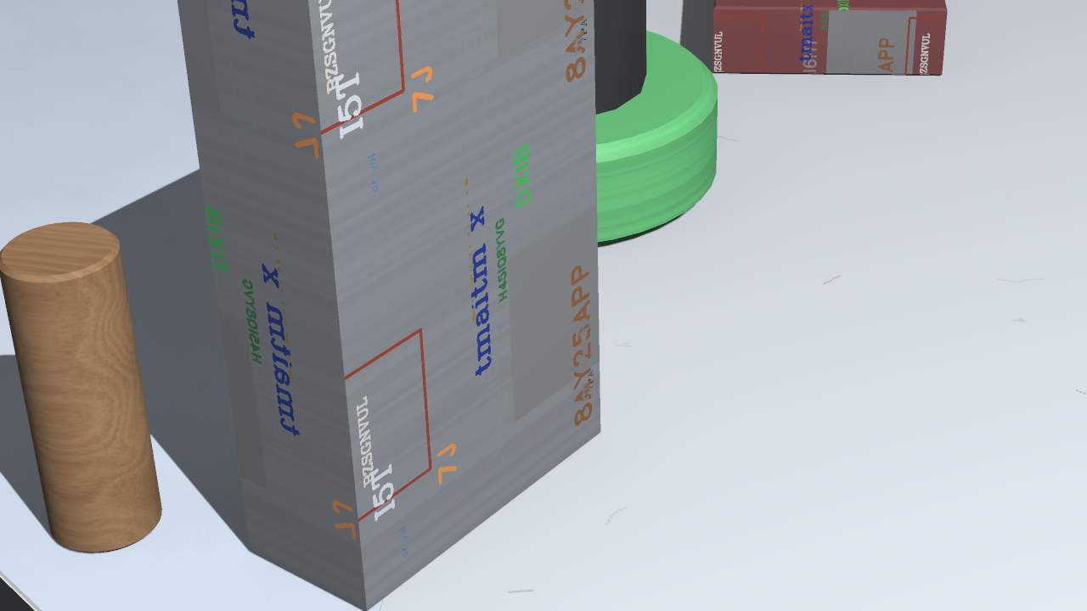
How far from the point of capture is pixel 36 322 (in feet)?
1.446

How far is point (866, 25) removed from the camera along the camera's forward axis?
0.696m

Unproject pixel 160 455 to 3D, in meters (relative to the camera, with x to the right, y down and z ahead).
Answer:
(-0.100, 0.039, 0.510)

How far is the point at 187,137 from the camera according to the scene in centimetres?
67.6

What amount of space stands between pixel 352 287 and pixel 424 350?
0.033m

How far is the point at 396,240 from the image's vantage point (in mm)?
419

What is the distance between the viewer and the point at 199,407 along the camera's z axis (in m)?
0.529

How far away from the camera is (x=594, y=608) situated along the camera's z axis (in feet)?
1.484

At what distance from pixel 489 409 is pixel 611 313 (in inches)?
4.22

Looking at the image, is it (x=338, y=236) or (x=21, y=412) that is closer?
(x=338, y=236)

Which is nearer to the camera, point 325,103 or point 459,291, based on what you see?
point 325,103

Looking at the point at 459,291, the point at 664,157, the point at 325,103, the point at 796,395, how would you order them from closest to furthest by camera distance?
the point at 325,103, the point at 459,291, the point at 796,395, the point at 664,157

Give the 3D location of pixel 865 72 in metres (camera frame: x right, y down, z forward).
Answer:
(0.117, -0.085, 0.705)

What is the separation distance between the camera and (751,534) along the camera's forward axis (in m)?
0.475

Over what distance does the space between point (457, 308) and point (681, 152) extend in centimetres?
17.2

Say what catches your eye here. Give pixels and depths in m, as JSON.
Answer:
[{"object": "cylinder", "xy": [81, 384], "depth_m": 0.449}]

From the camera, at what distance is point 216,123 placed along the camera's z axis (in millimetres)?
409

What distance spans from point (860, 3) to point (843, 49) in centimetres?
1.7
